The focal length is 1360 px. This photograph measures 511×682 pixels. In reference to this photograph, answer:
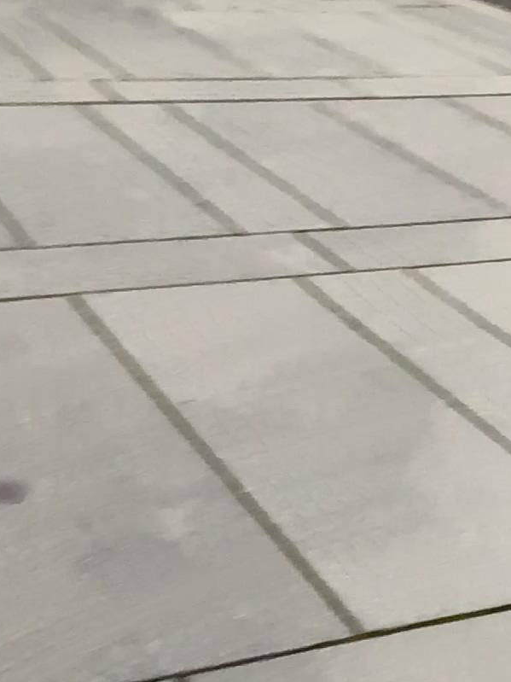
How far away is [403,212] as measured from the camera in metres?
4.95

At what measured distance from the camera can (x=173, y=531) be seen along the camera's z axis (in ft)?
9.40

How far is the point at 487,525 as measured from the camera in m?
3.04

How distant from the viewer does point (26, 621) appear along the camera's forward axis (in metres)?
2.52

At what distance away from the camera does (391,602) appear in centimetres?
272

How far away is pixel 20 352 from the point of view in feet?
11.7

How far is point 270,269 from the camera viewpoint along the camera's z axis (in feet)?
14.1

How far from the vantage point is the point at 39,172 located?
4880 mm

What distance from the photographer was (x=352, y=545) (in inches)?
114
